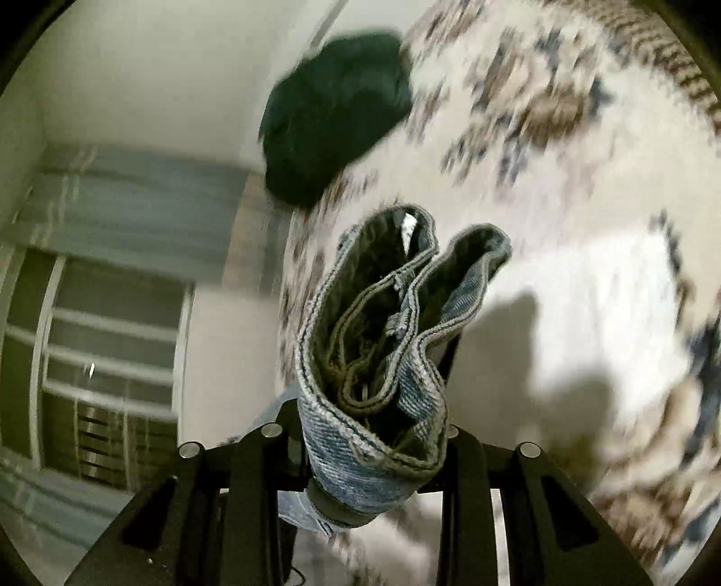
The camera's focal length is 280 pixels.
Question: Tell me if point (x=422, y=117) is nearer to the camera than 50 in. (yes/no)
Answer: Yes.

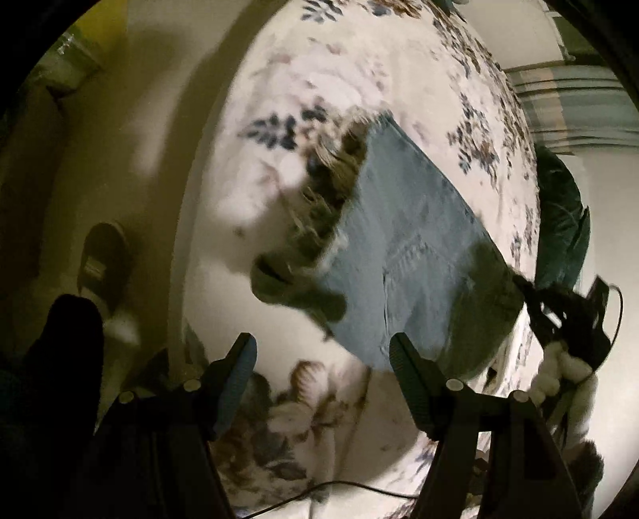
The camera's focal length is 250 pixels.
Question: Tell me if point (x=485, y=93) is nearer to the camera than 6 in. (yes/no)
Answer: No.

